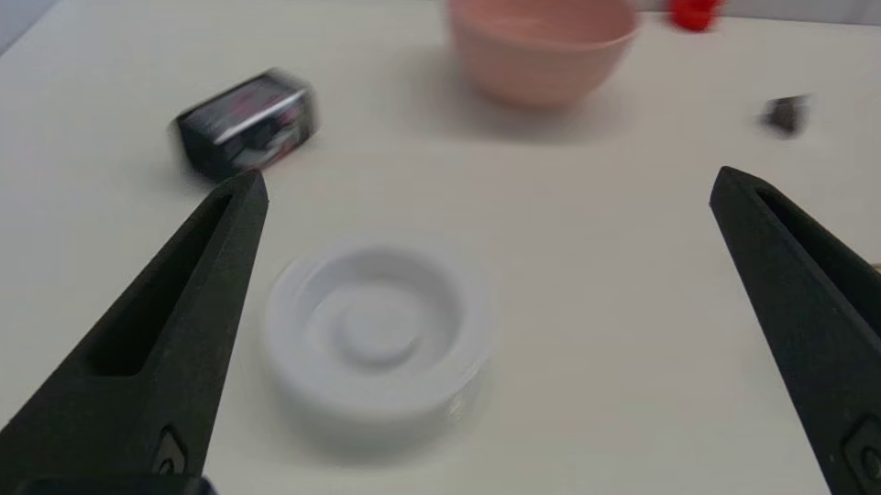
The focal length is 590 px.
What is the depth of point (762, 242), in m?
0.101
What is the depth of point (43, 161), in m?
0.379
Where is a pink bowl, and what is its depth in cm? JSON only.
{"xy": [543, 23], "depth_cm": 50.3}
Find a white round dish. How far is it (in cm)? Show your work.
Position in the image: (376, 318)
Edges: (279, 386), (480, 296)
Span in pixels = sqrt((480 - 279)^2 + (386 - 296)^2) = 220 px
True span ≈ 9.7 cm
Distance from the camera = focal length * true span / span in pixels = 590 * 9.7 / 220 = 26.0 cm
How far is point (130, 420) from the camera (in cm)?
6.7
